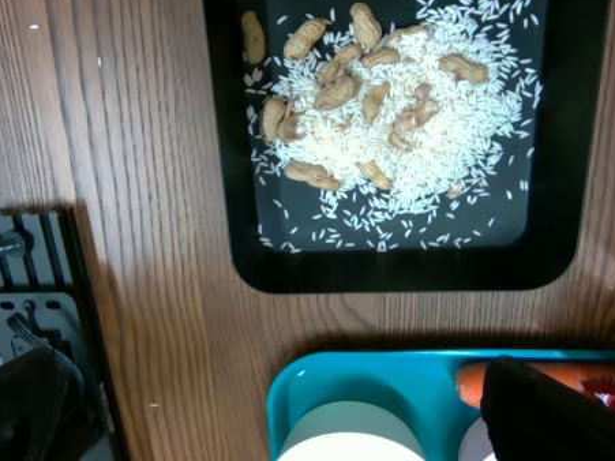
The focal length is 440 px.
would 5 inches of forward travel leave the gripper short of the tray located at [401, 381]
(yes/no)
yes
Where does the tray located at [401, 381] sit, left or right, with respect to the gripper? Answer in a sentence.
Compared with the jaws, the tray located at [401, 381] is off to the right.
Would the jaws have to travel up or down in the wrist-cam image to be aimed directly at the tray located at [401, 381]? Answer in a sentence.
In the wrist camera frame, the gripper points at the tray located at [401, 381] by going down.
